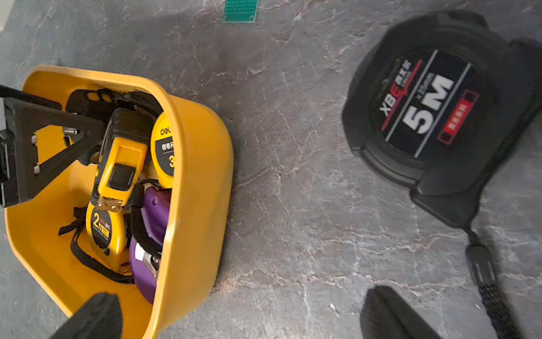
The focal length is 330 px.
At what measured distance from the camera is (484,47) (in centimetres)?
12.4

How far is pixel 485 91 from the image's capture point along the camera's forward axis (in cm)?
12.5

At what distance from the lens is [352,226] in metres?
0.193

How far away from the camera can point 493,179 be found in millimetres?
159

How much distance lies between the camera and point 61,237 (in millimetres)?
318

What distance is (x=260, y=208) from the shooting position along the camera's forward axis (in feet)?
0.741

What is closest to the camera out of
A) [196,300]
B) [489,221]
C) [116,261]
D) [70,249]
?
[489,221]

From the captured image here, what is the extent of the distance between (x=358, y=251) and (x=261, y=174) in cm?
7.4

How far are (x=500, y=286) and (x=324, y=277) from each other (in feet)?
0.269

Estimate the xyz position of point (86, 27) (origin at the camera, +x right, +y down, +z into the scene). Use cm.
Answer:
(-21.5, -15.5, 35.2)

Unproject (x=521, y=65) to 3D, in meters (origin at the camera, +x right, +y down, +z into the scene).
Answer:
(0.086, -0.034, 0.120)

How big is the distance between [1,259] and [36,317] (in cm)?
14.0

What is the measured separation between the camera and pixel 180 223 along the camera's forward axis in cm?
18.2

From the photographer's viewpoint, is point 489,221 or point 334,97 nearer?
point 489,221

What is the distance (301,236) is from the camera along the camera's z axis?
0.210 meters

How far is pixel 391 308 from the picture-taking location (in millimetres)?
84

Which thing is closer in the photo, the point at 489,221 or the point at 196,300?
the point at 489,221

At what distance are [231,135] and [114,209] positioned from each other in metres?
0.106

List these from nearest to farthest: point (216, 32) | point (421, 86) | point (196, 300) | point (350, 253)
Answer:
point (421, 86)
point (350, 253)
point (196, 300)
point (216, 32)

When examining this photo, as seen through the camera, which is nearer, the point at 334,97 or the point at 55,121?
the point at 334,97

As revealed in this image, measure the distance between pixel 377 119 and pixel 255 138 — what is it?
0.102 meters

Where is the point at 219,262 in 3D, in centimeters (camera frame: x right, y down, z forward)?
(-3.8, 5.9, 23.8)

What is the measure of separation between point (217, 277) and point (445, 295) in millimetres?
144
